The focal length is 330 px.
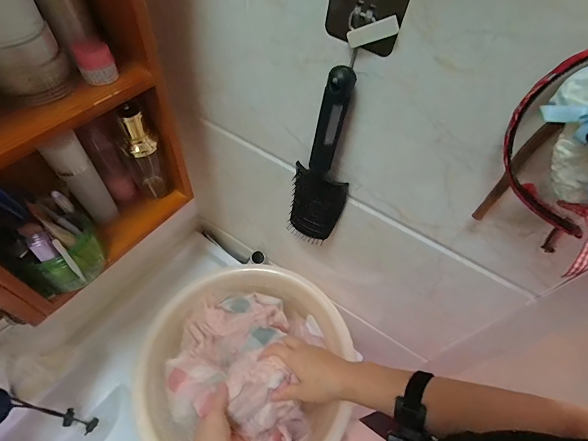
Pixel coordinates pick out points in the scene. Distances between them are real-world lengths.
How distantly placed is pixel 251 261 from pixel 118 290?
0.282 metres

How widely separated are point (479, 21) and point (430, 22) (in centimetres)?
3.4

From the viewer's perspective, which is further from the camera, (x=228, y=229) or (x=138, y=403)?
(x=228, y=229)

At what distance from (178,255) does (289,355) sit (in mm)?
390

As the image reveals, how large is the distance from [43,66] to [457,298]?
1.745ft

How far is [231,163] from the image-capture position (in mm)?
549

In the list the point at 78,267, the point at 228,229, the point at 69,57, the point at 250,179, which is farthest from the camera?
the point at 228,229

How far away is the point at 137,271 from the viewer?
72.1cm

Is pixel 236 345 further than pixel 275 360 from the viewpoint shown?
Yes

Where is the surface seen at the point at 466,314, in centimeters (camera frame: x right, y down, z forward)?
(24.1, 13.2, 46.7)

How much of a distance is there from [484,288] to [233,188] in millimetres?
418

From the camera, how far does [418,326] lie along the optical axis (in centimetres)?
56.2

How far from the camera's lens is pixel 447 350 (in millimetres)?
561

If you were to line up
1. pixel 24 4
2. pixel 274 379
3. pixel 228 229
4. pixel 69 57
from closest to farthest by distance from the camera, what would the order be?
1. pixel 24 4
2. pixel 69 57
3. pixel 274 379
4. pixel 228 229

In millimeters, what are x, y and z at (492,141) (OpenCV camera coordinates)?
(170, -67, 285)

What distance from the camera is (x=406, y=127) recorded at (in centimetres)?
32.4

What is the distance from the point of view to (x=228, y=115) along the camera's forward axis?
1.533 feet

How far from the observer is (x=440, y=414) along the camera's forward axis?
1.244ft

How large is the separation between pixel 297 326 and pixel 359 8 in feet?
1.774

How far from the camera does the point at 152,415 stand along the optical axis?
20.05 inches

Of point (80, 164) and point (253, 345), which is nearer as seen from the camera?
point (80, 164)

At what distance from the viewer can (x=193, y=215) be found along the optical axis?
0.769m

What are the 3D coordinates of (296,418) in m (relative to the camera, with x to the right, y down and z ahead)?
(0.004, 0.327, 0.552)
